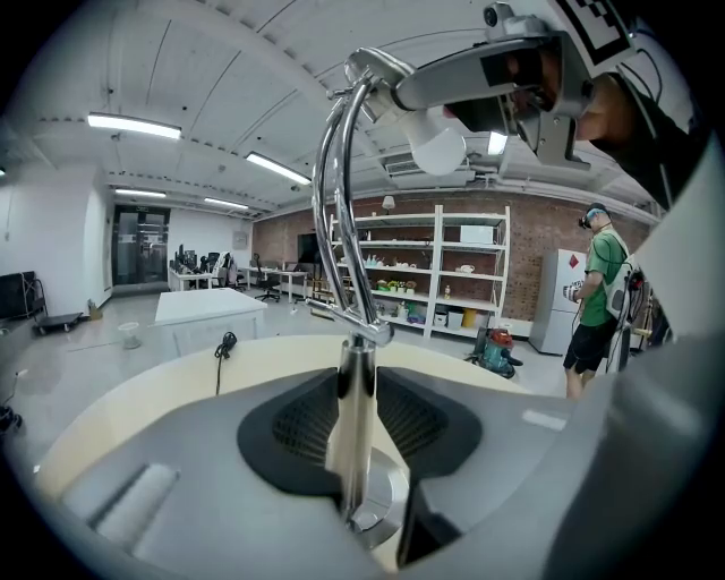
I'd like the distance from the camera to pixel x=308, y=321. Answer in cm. 295.5
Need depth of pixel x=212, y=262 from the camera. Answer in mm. 3301
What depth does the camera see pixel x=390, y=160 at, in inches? 95.6
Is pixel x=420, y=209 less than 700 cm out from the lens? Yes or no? Yes
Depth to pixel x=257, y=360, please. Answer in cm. 42.9
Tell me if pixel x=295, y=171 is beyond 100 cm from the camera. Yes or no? Yes
